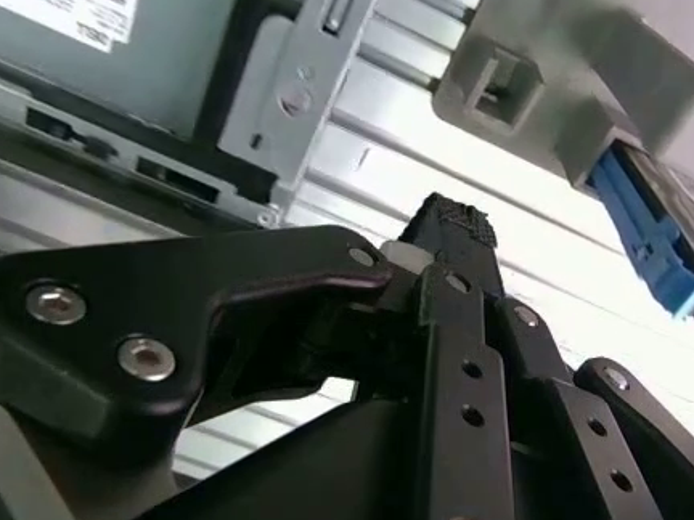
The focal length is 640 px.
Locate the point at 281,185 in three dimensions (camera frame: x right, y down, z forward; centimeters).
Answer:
(-1.9, -2.3, 19.6)

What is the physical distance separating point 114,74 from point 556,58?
0.735 ft

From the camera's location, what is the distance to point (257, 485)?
0.072 metres

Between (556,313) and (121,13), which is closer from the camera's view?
(121,13)

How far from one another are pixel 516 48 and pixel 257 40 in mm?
192

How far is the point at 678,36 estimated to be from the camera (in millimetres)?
308

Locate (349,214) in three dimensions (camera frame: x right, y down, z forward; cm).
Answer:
(0.2, -2.8, 39.3)

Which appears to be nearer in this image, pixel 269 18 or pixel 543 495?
pixel 543 495

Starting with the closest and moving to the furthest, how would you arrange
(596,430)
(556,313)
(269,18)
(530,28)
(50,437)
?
1. (50,437)
2. (596,430)
3. (269,18)
4. (530,28)
5. (556,313)

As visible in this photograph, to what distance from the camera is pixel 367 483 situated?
0.255 ft

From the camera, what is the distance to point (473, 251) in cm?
14.6

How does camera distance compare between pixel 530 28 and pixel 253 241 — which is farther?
pixel 530 28

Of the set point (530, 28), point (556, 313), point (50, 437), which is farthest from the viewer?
point (556, 313)

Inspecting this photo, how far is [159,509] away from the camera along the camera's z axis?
6.6 centimetres

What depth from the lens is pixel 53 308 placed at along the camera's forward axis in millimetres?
77

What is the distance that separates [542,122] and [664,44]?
0.333ft

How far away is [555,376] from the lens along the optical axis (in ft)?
0.359

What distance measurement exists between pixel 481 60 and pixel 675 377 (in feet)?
0.907

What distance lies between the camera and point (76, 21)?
0.192m

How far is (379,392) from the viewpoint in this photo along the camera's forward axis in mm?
108

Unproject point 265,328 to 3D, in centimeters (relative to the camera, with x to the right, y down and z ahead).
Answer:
(-1.3, 1.1, 10.3)

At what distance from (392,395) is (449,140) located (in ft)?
0.899

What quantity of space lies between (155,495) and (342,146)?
12.29 inches
